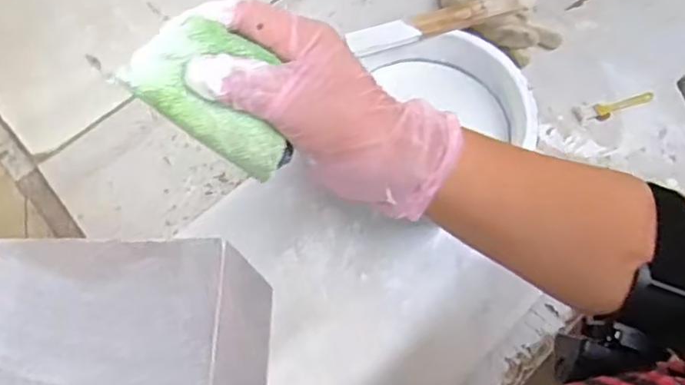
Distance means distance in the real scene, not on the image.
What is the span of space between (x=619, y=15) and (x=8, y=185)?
2.538 feet

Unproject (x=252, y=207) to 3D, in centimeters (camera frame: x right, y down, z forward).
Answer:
(-9.5, 1.4, 65.7)

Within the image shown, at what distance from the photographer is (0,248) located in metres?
0.276

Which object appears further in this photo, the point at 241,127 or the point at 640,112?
the point at 640,112

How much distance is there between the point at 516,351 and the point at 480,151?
0.343m

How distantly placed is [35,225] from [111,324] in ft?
1.523

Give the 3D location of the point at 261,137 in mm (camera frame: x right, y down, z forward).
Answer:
(-39, -27, 293)

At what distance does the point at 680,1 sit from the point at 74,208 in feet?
2.608

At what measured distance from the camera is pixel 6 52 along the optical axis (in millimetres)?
770

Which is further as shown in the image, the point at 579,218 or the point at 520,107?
the point at 520,107

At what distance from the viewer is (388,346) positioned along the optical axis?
1.972ft

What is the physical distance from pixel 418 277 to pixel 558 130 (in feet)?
0.816

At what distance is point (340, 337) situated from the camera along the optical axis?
1.986 feet

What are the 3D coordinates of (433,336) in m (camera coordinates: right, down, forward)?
(0.086, 0.134, 0.598)

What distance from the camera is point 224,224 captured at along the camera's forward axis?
0.649 metres

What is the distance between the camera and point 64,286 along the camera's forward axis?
0.878ft

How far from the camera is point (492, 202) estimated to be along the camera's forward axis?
325 millimetres

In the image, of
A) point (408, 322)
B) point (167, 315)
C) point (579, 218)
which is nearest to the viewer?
point (167, 315)

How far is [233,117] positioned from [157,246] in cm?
6.8

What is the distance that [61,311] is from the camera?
10.42 inches

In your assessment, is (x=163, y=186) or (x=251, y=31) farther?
(x=163, y=186)

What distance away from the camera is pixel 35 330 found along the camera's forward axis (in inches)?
10.36

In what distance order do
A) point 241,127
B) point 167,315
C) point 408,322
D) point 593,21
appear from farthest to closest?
1. point 593,21
2. point 408,322
3. point 241,127
4. point 167,315
